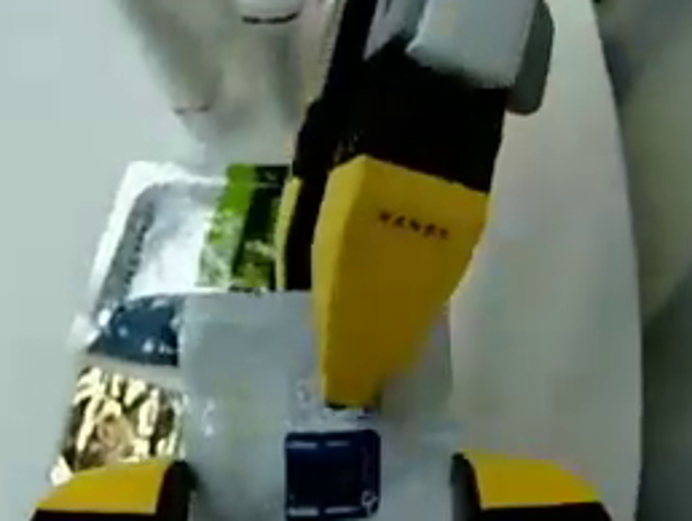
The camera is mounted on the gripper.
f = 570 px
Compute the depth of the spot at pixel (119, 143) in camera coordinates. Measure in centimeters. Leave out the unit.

33.4

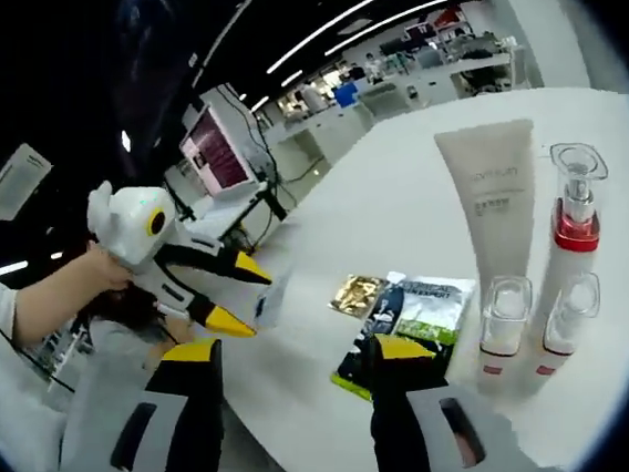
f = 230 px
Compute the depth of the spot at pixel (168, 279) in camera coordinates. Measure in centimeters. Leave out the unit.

19.8

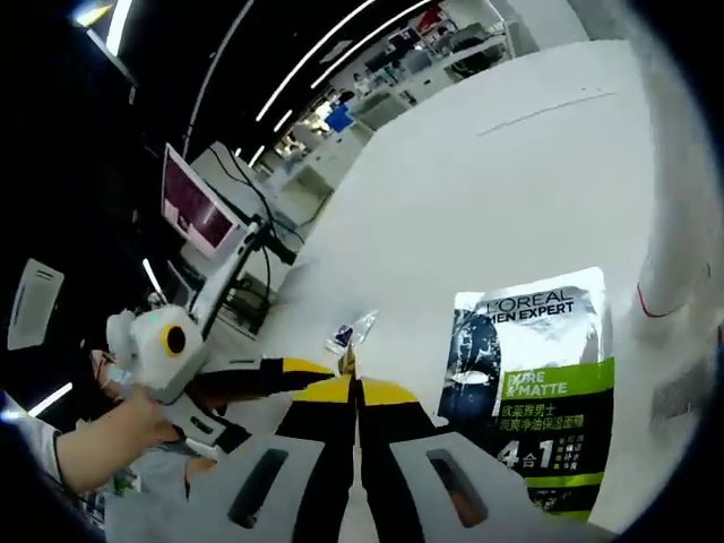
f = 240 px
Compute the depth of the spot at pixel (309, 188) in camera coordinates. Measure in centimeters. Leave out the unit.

354.4

